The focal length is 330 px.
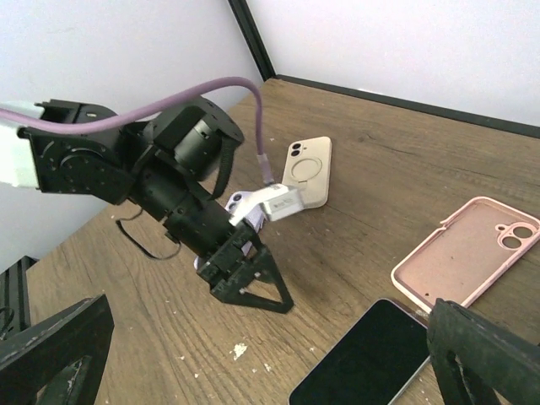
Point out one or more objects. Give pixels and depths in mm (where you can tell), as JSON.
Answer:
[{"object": "lavender case", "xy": [234, 201]}, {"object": "beige case", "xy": [305, 169], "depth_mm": 529}]

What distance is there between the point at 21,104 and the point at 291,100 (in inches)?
20.80

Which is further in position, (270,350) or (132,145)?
(270,350)

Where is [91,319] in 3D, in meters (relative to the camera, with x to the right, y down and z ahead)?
(-0.046, 0.030, 0.085)

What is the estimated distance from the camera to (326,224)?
455 mm

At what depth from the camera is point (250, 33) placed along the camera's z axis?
0.80 meters

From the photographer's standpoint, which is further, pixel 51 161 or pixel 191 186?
pixel 191 186

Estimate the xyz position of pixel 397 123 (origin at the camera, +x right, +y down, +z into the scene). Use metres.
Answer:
(0.211, -0.128, 0.534)

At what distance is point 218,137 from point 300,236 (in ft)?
0.72

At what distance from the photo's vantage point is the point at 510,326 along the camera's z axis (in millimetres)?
296

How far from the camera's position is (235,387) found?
355 millimetres

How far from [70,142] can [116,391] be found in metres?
0.33

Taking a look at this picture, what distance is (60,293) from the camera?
1.921 feet

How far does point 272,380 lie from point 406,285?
0.18 metres

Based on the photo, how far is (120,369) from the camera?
42.8cm

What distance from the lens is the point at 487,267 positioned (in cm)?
33.2

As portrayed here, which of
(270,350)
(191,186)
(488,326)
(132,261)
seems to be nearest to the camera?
(488,326)

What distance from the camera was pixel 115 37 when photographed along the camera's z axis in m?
0.66
